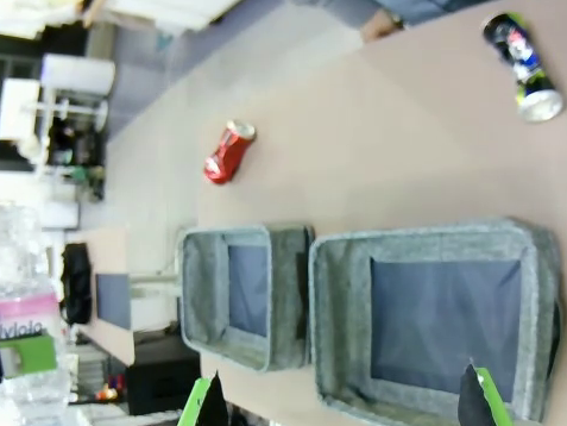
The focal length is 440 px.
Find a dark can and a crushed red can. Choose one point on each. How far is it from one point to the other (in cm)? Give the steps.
Dark can: at (539, 99), depth ≈ 34.9 cm
Crushed red can: at (221, 164), depth ≈ 78.1 cm
Offset in the image plane ≈ 37.6 cm
Depth offset = 78.1 − 34.9 = 43.2 cm
Distance = √(offset in the image plane² + depth offset²) = √(37.6² + 43.2²) = 57.3 cm
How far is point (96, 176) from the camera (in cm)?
472.5
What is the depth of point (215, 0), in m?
2.422
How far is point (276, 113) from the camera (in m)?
0.730
